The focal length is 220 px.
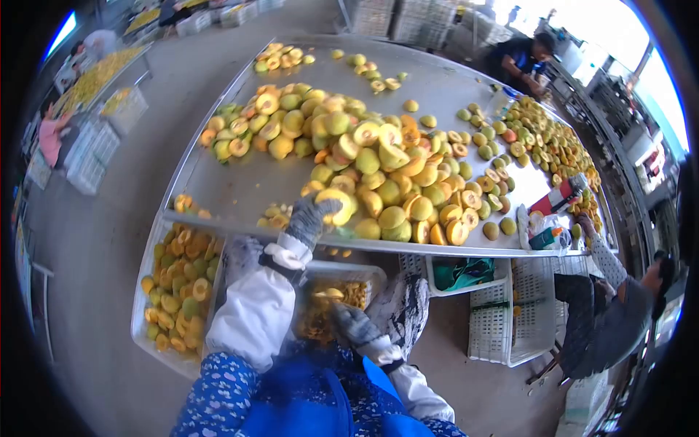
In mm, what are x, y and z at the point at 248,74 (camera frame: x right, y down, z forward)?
(-457, -592, 773)

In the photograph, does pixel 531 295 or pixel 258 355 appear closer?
pixel 258 355

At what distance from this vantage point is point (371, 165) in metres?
0.512

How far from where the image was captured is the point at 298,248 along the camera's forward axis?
35.4 centimetres

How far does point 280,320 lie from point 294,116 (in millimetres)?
504

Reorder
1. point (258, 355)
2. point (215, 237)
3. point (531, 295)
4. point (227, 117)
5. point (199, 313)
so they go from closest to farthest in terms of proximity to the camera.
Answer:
point (258, 355) < point (199, 313) < point (227, 117) < point (215, 237) < point (531, 295)

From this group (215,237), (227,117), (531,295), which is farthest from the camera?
(531,295)

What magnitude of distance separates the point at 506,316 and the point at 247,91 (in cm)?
137.2

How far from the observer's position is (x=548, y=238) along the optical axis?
0.517 m

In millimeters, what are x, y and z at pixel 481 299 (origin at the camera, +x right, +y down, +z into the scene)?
(559, 389, 804)

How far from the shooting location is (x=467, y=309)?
0.856m

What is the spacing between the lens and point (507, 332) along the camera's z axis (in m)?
0.565

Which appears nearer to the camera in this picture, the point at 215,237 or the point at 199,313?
the point at 199,313

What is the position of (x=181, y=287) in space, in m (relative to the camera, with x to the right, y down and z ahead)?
(-0.555, 0.251, 0.535)

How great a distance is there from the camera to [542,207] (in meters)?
0.614

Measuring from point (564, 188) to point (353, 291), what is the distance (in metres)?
0.850

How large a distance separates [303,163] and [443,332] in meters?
0.868

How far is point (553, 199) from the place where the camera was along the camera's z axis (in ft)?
1.794

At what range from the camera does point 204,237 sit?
64.8cm

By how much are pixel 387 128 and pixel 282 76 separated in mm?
632

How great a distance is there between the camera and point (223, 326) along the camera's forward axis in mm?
245

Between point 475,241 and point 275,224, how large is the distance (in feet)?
1.791

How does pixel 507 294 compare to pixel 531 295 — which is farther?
pixel 531 295
